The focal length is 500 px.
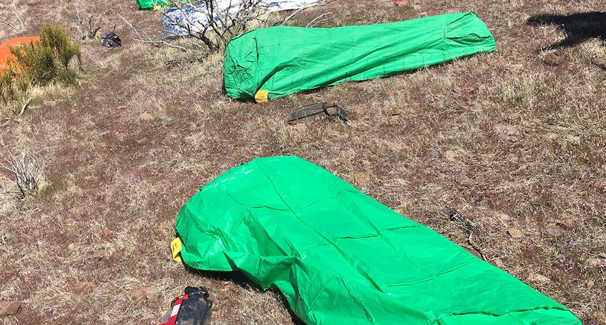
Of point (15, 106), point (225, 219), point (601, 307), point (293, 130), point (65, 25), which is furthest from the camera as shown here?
point (65, 25)

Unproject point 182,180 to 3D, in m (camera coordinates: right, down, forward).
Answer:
(-1.46, 0.22, 6.05)

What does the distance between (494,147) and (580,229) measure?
1443 mm

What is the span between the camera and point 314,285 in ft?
11.8

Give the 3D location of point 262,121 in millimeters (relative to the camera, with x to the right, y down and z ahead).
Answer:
(-567, -568, 6977)

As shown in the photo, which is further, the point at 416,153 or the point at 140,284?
the point at 416,153

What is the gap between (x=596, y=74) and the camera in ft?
21.0

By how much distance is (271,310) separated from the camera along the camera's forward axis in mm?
4110

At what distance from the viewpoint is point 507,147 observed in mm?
5528

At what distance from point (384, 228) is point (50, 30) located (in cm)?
835

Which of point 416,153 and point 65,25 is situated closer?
point 416,153

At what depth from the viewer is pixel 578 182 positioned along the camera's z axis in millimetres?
4878

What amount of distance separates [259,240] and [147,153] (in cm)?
327

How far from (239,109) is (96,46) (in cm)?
569

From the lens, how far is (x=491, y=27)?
8.35 m

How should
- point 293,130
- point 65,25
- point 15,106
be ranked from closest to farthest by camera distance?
point 293,130 → point 15,106 → point 65,25

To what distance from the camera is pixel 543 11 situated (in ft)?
27.7

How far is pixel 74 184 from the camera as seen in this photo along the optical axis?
6294 mm

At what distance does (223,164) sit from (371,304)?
3416 mm

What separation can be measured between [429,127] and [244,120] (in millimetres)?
2541

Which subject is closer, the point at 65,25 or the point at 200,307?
the point at 200,307

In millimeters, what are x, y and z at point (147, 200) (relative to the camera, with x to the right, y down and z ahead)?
(-1803, 438, 5750)

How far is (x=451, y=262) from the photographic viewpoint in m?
3.59
